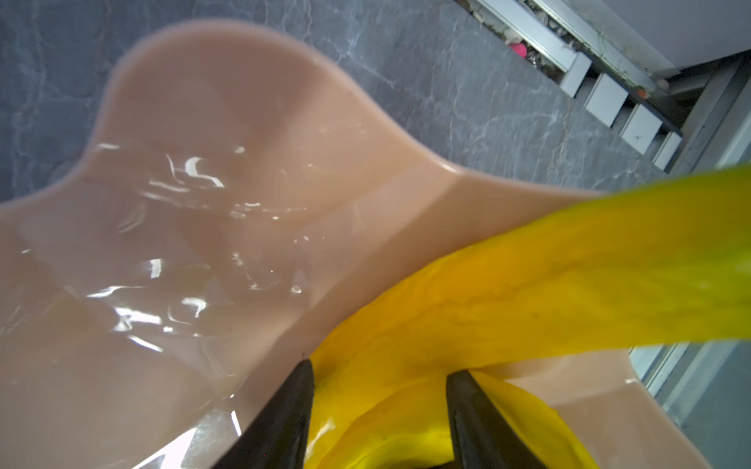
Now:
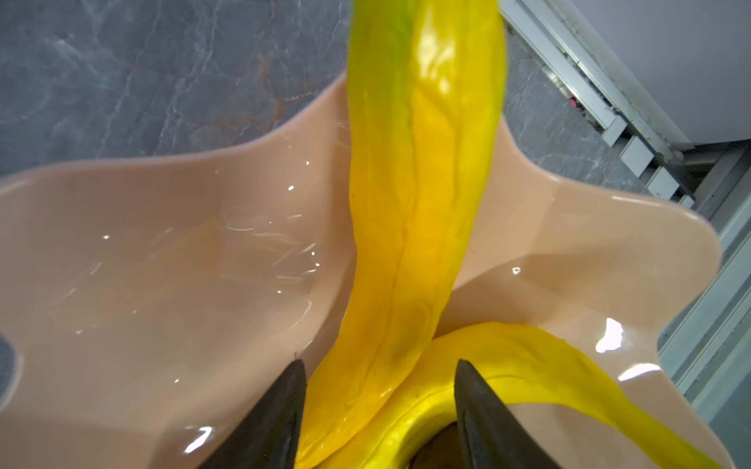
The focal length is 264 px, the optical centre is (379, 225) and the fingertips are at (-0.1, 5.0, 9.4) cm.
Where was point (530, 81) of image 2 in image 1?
[457, 31]
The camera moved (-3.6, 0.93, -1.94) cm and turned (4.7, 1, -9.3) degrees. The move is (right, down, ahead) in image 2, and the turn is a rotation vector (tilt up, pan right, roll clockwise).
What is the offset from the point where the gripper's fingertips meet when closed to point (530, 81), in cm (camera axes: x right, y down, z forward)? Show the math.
In image 1: (457, 31)
Lens distortion: small
With the camera's turn undone = (457, 31) rotated by (-4.7, -1, 9.3) degrees = (475, 77)
Parallax in x = 475 - 530 = -55 px
Pixels from centre = 475 - 379 = 96 px
Depth = (focal length * move right - pixels from centre * move ahead) / parallax = (264 * (-3.6) - 96 * (-1.94)) / (-55) = (-950.4 - (-186.24)) / (-55) = -764.16 / (-55) = 13.9 cm
Right of the camera: about 8.0 cm
Down from the camera: about -7.1 cm
From the fingertips = (right, down, depth) - fingertips = (8.0, -7.1, 13.9) - (-0.1, 5.0, 9.4) = (8.1, -12.1, 4.5) cm
Between the fingers? no
